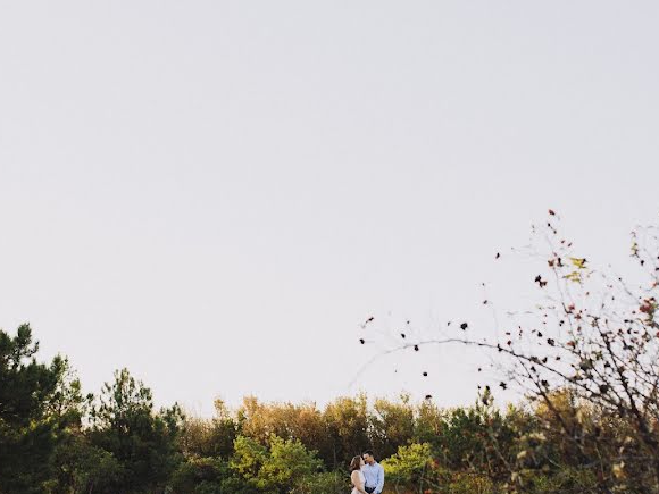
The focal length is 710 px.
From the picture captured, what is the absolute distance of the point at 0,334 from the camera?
1466cm

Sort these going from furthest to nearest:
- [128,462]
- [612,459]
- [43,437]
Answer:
1. [128,462]
2. [43,437]
3. [612,459]

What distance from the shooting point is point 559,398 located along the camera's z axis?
339 cm

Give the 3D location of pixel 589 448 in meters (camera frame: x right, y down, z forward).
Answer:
(1.13, 0.88, 3.00)

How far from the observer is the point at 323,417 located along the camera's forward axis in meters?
28.8

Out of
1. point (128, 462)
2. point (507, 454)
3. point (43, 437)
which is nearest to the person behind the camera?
point (507, 454)

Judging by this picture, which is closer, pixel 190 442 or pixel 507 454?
pixel 507 454

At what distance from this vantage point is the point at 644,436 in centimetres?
276

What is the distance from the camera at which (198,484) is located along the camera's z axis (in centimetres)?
2502

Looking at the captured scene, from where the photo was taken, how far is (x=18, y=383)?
1439 centimetres

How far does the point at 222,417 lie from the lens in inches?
1167

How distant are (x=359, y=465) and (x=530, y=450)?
13.1 metres

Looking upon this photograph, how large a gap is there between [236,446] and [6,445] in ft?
35.6

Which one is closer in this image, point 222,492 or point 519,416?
point 519,416

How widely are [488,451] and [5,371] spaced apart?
13055 mm

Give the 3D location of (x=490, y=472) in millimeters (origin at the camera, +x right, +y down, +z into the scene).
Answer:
(777, 1092, 3361)

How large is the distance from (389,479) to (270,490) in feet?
12.3

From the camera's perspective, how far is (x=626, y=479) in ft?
9.48

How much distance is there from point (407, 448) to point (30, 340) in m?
13.9

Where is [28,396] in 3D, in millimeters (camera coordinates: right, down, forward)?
(-5929, 2981, 14572)

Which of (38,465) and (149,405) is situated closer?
(38,465)

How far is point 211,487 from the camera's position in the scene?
78.1 feet

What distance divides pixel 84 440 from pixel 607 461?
856 inches
